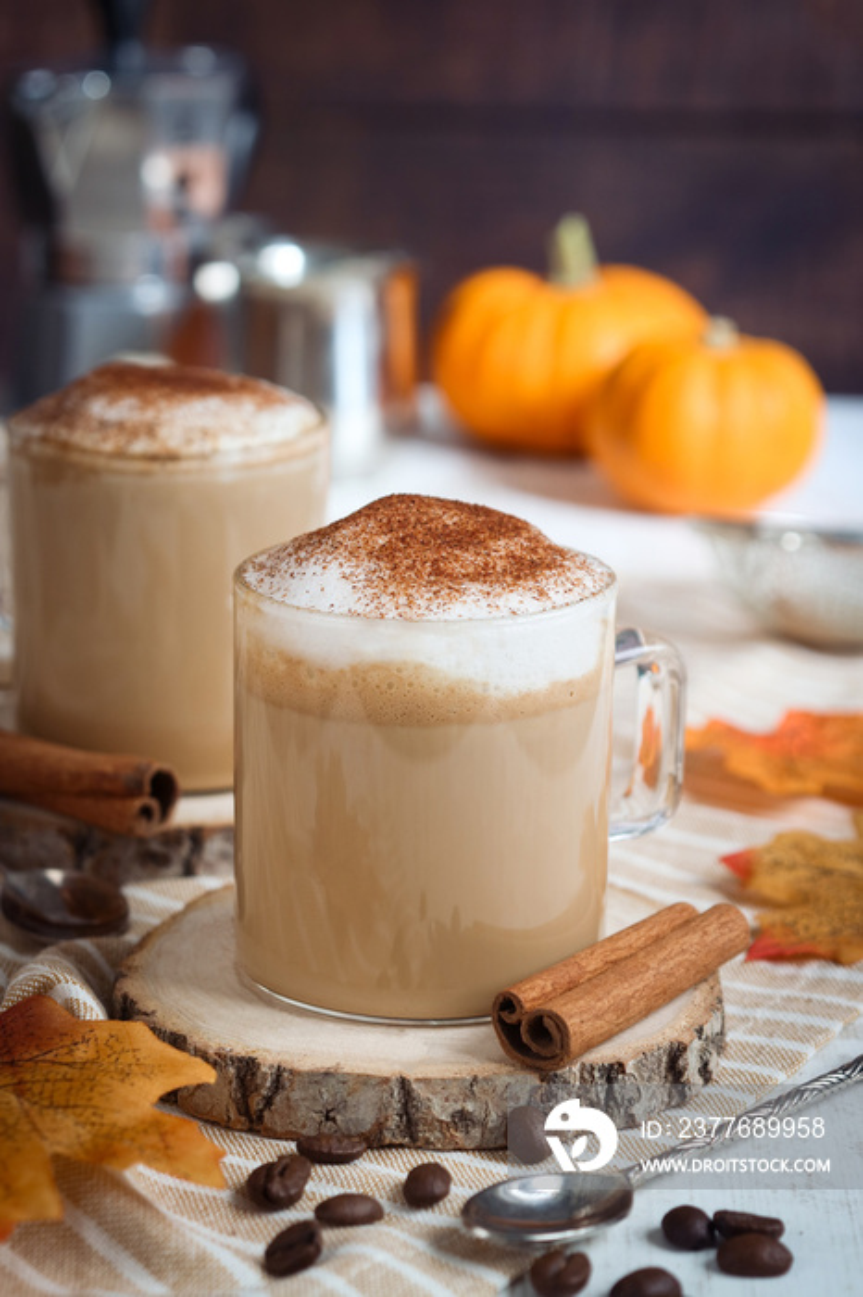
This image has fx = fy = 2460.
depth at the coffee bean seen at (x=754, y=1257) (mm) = 461
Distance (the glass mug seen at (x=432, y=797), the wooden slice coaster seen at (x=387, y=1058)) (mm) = 54
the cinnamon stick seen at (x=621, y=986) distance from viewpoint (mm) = 507
